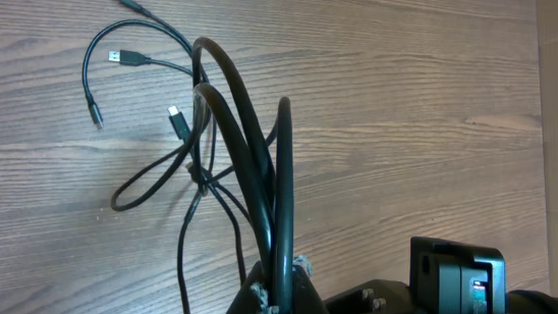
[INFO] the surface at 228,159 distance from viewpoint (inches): 18.3
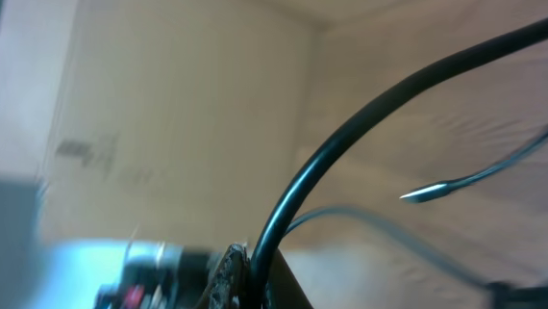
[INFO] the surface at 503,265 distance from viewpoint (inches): 17.9
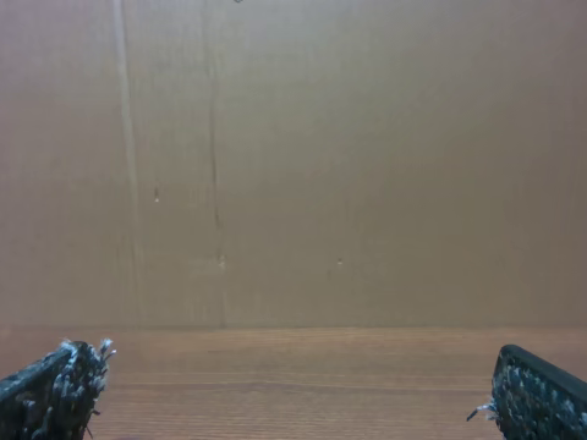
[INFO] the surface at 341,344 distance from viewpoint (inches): 23.6
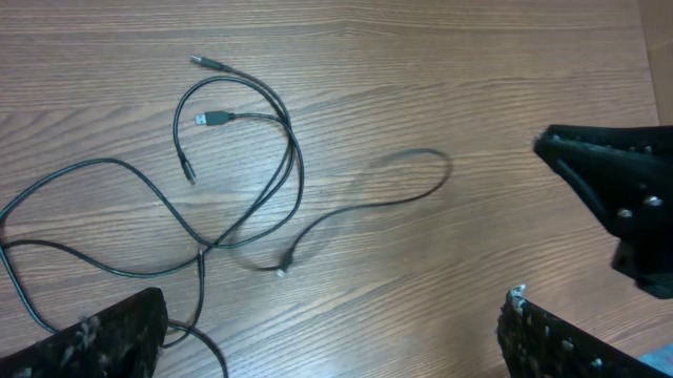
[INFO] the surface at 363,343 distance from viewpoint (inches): 18.9
